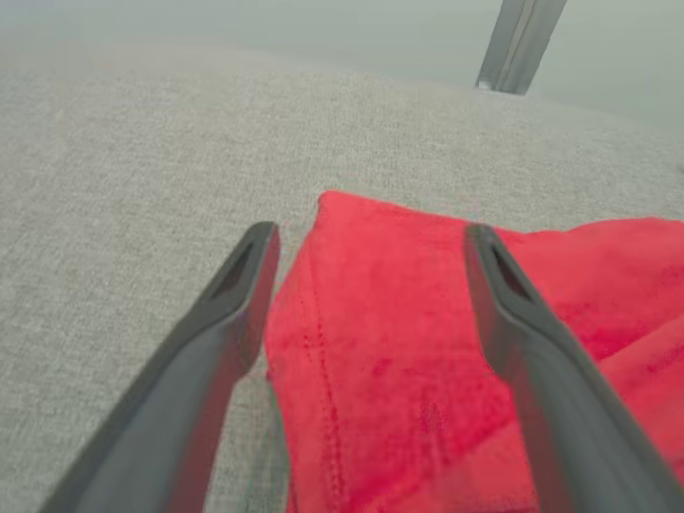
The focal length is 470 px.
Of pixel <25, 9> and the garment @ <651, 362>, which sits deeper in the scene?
pixel <25, 9>

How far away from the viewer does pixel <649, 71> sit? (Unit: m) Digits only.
0.618

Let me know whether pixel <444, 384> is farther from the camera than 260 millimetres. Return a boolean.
false

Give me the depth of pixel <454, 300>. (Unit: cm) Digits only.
17.4

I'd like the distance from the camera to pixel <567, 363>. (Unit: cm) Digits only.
7.2

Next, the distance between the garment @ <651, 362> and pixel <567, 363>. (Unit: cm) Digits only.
12.4

